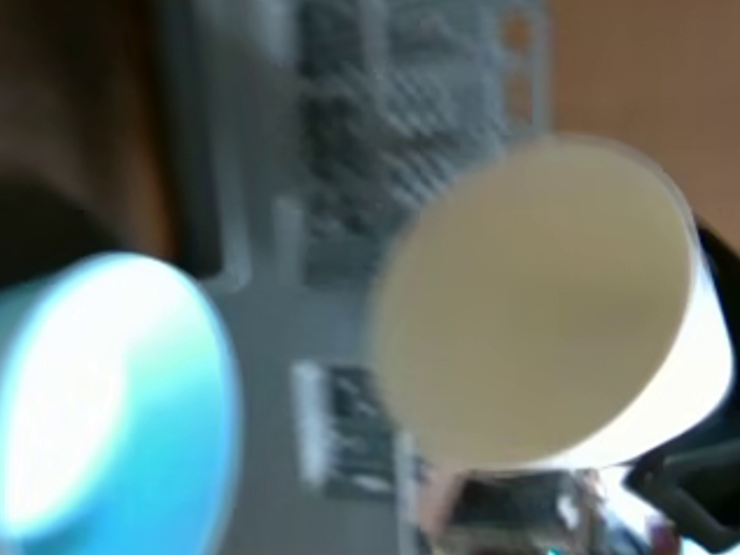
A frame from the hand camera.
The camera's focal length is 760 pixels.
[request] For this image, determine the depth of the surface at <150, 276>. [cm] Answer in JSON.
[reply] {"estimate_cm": 24.6}
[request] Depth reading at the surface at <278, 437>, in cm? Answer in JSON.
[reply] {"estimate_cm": 32.9}
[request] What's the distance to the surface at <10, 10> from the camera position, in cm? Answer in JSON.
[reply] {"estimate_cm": 24.4}
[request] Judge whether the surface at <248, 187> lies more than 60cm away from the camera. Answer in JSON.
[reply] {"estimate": false}
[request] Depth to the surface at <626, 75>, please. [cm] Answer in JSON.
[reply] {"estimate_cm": 83.3}
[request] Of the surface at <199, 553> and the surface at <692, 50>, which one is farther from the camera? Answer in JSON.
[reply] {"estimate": "surface at <692, 50>"}
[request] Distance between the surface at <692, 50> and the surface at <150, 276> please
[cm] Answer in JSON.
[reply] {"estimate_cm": 72.0}
